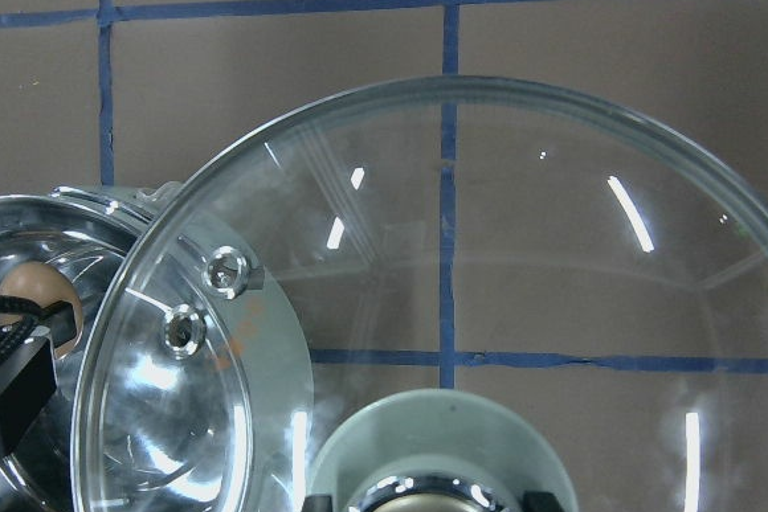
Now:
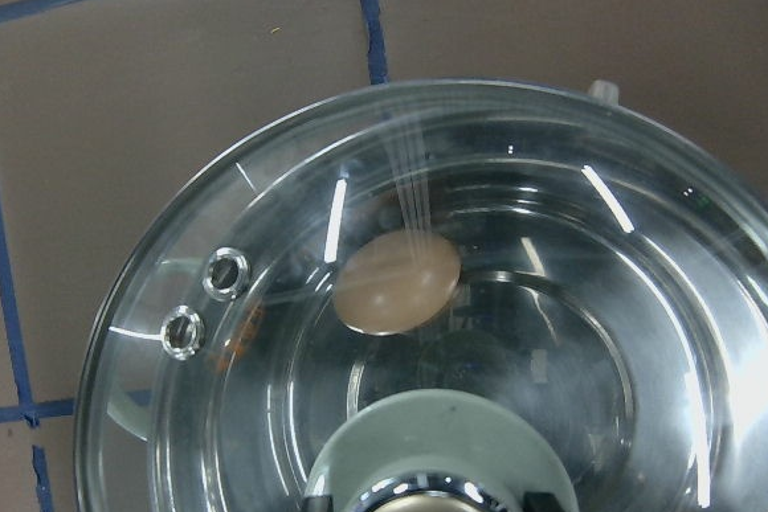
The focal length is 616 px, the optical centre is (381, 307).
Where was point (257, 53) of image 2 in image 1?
[21, 99]
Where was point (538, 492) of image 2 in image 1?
on the gripper
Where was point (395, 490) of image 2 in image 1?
moved
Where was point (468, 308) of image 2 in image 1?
hidden
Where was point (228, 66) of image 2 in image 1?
out of view
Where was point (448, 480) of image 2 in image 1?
moved
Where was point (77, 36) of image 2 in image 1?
out of view
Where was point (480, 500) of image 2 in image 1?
moved
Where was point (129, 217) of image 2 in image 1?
out of view
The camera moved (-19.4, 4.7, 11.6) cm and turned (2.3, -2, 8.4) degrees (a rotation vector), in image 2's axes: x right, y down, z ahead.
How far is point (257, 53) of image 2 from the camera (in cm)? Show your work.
In image 1: (21, 99)
Lens distortion: small
With the camera's turn undone = (21, 99) rotated by (-2.3, 2, -8.4) degrees = (29, 181)
Disparity in x = 29 − 257 = -228 px
Pixels from centre = 29 − 381 = -352 px
Depth = (focal length × move right − pixels from centre × move ahead) ÷ disparity = (616 × (-19.4) − (-352) × 11.6) ÷ (-228) = (-11950.4 − (-4083.2)) ÷ (-228) = -7867.2 ÷ (-228) = 34.5 cm
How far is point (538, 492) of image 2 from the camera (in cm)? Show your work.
In image 1: it moves with the camera, so can't triangulate
Depth ≈ 15.3 cm
